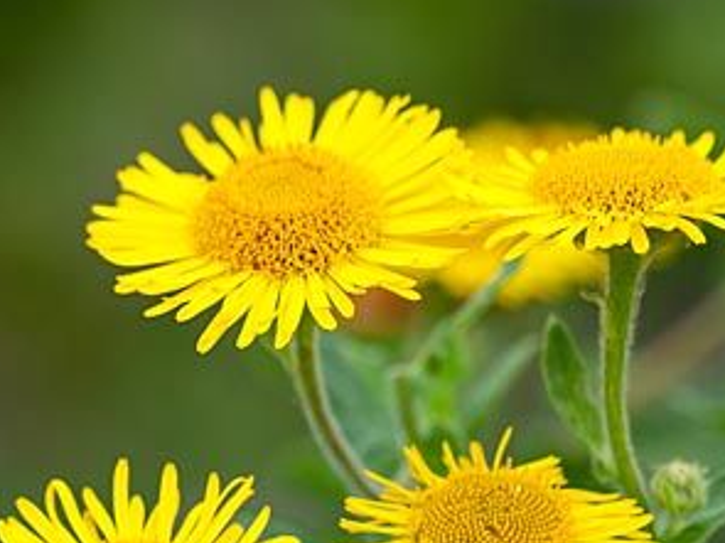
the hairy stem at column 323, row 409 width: 2 mm
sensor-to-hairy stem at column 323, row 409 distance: 266 mm
